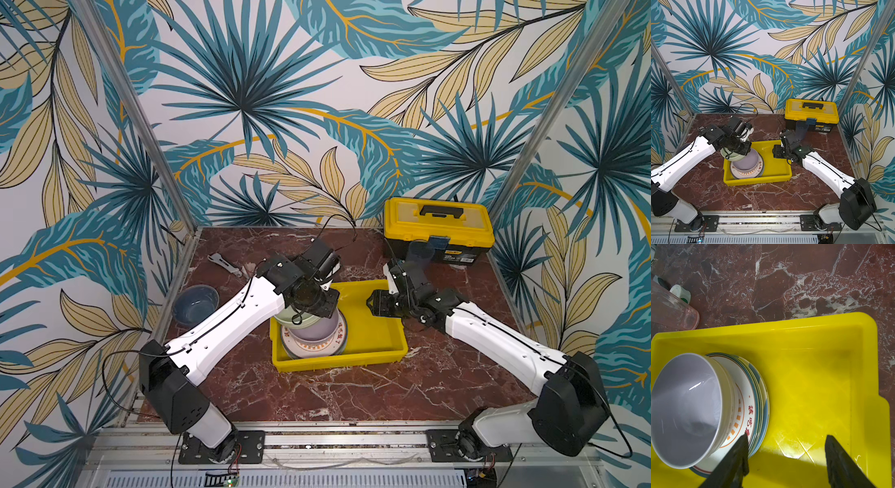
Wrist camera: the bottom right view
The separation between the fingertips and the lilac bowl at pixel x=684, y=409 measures 24.1 centimeters.
